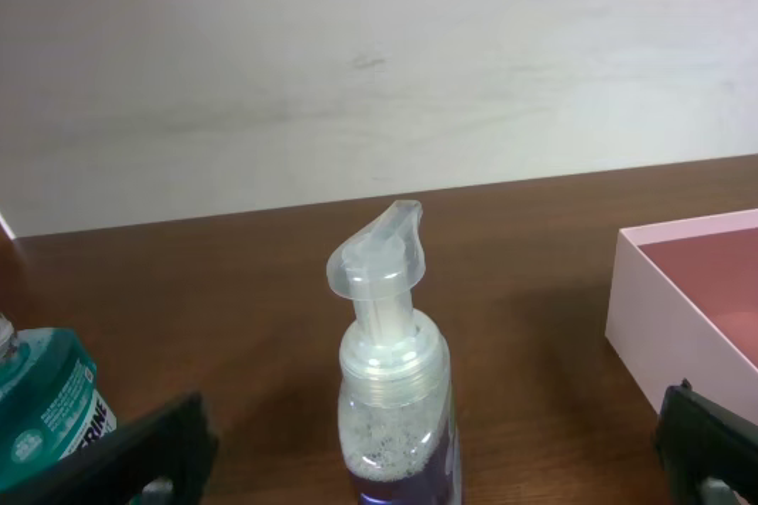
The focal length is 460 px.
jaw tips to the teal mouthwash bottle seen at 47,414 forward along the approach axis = 2.4 in
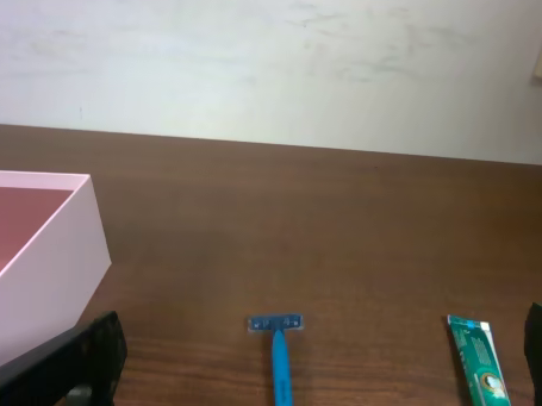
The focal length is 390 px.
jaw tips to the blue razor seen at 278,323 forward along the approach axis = 6.3 in
